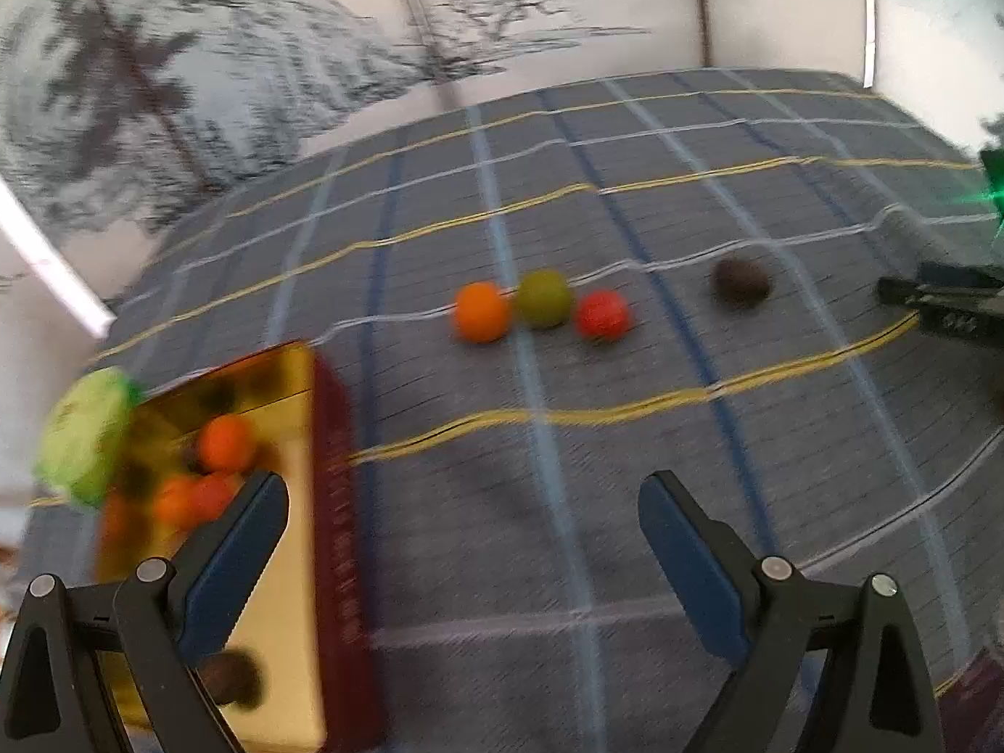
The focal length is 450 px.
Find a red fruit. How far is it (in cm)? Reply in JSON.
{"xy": [602, 315], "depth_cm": 24.7}
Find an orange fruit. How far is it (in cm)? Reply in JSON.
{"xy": [481, 312], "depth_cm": 27.1}
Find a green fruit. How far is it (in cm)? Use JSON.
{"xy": [544, 297], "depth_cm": 26.3}
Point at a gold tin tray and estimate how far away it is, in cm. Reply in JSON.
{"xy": [292, 582], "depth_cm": 21.3}
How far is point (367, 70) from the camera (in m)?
0.646
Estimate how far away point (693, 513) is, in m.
0.084
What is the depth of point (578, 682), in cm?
14.7
